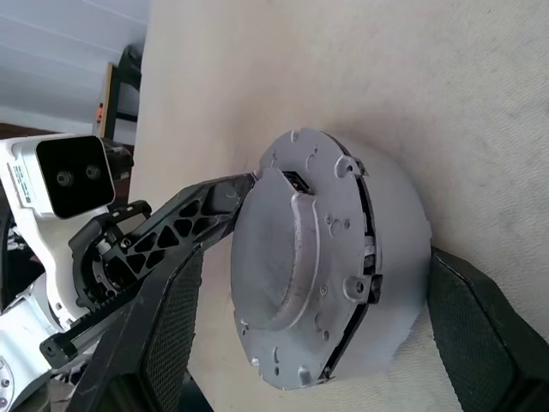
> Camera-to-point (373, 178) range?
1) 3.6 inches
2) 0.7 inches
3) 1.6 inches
1
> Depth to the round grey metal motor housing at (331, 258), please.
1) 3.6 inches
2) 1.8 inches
1
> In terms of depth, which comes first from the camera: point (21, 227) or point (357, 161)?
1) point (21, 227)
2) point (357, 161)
2
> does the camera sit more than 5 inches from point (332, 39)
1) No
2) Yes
2
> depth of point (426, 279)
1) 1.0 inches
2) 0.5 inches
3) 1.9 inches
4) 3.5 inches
4
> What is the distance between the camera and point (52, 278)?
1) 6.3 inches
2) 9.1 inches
1
